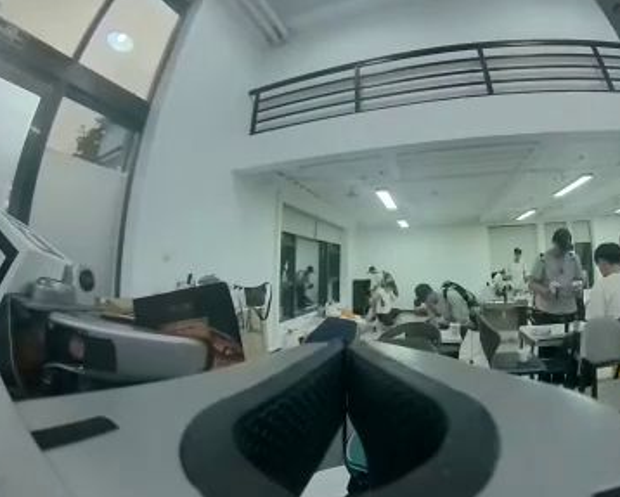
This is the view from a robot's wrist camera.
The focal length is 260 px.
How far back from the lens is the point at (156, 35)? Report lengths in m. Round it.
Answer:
Approx. 2.7 m.
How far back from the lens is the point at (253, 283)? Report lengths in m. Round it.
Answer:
Approx. 4.2 m.
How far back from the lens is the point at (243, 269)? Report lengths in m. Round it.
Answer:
Approx. 4.0 m.
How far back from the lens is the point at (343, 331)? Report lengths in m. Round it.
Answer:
Approx. 1.8 m.
